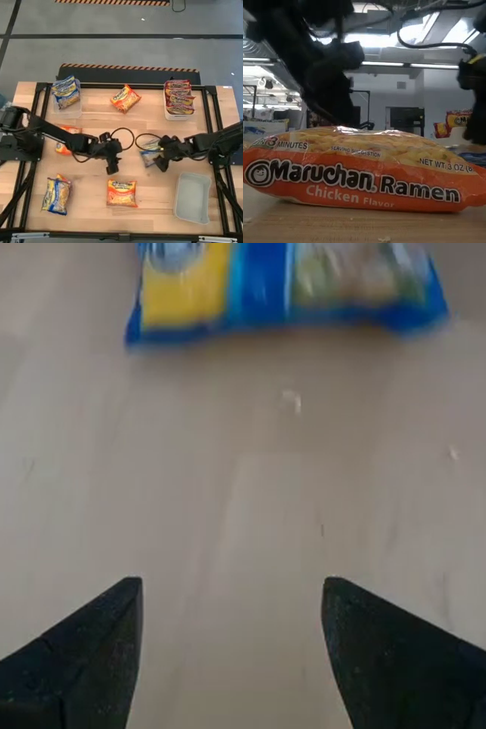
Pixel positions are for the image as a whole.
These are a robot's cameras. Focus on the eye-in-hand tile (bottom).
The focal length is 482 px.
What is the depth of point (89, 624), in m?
0.080
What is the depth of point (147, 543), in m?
0.167
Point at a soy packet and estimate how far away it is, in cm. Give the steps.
Position in the image: (285, 276)
Opposite edges: (137, 293), (442, 293)
Size in pixels = 442 - 137 = 305 px
Real size ≈ 11.9 cm
Depth = focal length · real size / size in pixels = 482 · 11.9 / 305 = 18.8 cm
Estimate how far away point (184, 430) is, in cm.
18.1
